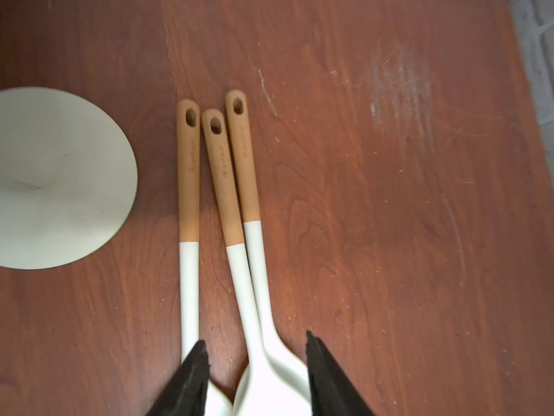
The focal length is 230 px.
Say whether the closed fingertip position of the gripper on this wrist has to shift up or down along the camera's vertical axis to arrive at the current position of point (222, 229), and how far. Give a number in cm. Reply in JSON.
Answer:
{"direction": "up", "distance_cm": 3.3}

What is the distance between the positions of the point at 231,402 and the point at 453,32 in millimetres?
556

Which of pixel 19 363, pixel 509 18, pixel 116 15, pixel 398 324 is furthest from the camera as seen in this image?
pixel 509 18

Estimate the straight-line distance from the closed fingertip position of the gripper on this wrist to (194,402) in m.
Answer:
0.032

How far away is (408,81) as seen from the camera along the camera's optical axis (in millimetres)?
341

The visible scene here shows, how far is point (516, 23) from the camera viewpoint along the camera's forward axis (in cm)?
45.3

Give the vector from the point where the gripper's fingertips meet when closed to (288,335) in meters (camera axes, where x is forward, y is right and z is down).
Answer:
(0.141, 0.018, 0.068)

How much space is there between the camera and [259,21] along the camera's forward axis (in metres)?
0.275

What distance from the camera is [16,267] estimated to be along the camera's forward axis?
0.555 ft

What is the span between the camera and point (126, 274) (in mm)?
195

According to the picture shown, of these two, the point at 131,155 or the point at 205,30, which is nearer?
the point at 131,155

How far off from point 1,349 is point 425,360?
41.7 cm

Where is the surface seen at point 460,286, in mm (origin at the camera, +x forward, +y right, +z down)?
(321, 238, 96)

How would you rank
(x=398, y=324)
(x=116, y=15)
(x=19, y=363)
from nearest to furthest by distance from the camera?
(x=19, y=363) → (x=116, y=15) → (x=398, y=324)

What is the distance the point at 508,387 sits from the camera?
33.1 cm

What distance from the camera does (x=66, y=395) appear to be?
0.559 feet

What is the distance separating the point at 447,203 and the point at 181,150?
343mm

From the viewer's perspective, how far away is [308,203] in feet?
0.862

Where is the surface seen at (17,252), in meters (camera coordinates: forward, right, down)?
(0.170, -0.208, 0.033)

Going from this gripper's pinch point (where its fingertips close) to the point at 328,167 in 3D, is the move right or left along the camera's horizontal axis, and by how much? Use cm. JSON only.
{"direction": "right", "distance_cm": 6.5}

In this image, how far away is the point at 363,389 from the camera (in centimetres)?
25.7

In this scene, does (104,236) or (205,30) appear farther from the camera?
(205,30)

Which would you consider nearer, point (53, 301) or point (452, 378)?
point (53, 301)

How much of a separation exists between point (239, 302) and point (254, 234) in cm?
6.1

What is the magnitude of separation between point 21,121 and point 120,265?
139 mm

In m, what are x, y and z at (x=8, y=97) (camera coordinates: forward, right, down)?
(0.181, -0.225, -0.087)

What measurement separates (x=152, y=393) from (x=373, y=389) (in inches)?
8.97
